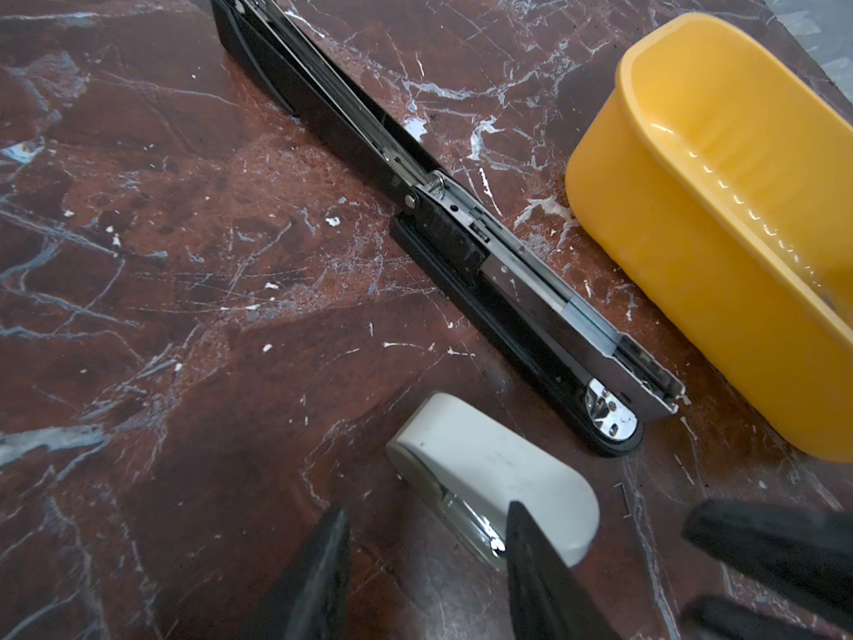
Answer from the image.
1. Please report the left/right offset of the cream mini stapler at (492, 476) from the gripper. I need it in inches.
right: 0.8
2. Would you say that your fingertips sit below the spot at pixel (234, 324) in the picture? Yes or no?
yes
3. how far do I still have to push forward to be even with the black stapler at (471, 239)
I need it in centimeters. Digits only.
9.1
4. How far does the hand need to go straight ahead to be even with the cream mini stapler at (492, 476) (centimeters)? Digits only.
1.3
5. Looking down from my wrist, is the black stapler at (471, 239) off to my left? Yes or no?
no
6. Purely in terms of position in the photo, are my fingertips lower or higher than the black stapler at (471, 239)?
lower
